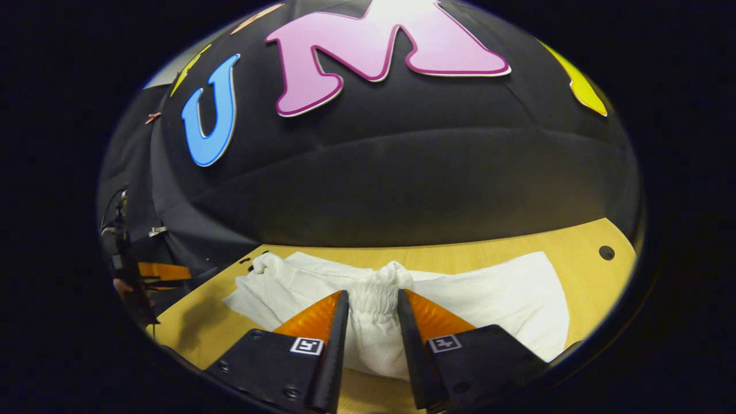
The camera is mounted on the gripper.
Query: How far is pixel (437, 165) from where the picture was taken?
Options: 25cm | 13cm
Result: 25cm
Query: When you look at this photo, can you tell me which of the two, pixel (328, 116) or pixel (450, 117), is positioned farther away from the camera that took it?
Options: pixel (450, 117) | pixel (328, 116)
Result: pixel (328, 116)
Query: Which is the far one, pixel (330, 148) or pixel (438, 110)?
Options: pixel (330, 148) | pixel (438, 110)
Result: pixel (330, 148)
